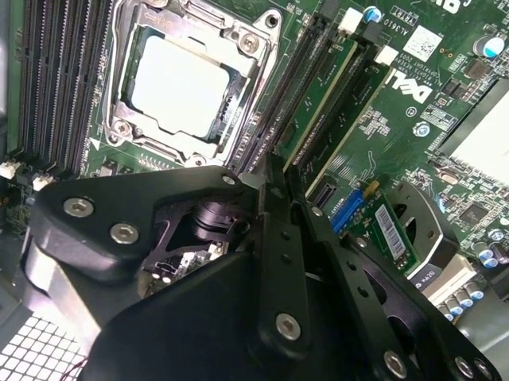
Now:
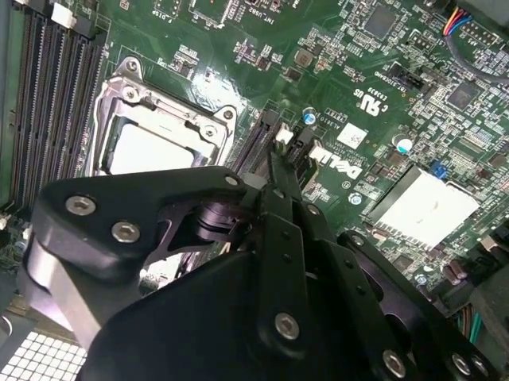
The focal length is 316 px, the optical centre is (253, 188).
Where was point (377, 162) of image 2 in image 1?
[452, 78]
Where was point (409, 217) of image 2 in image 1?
[491, 148]
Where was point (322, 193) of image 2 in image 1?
[381, 124]
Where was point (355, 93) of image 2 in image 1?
out of view
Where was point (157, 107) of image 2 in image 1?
[187, 13]
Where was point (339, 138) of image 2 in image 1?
[406, 48]
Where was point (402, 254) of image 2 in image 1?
[475, 203]
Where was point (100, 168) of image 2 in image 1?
[120, 100]
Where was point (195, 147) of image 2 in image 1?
[231, 64]
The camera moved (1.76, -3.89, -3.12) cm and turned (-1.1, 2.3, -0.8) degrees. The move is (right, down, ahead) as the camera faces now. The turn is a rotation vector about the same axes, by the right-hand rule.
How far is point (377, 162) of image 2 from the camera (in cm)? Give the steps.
Same point in image 1: (452, 78)
Lens distortion: small
Without the rotation = (452, 78) rotated by (1.1, -2.3, 0.8) degrees = (437, 77)
Disparity in y = 77 - 162 = -85 px
Pixels from centre = 77 - 188 = -111 px
Depth = (focal length * move down - pixels from centre * move ahead) / disparity = (316 * (-3.89) - (-111) * (-3.12)) / (-85) = (-1229.24 - 346.32) / (-85) = -1575.56 / (-85) = 18.5 cm
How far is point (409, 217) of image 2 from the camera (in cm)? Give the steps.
Same point in image 1: (491, 148)
Lens distortion: small
Without the rotation = (491, 148) rotated by (1.1, -2.3, 0.8) degrees = (473, 146)
Disparity in y = 146 - 217 = -71 px
Pixels from centre = 146 - 188 = -42 px
Depth = (focal length * move down - pixels from centre * move ahead) / disparity = (316 * (-3.89) - (-42) * (-3.12)) / (-71) = (-1229.24 - 131.04) / (-71) = -1360.28 / (-71) = 19.2 cm
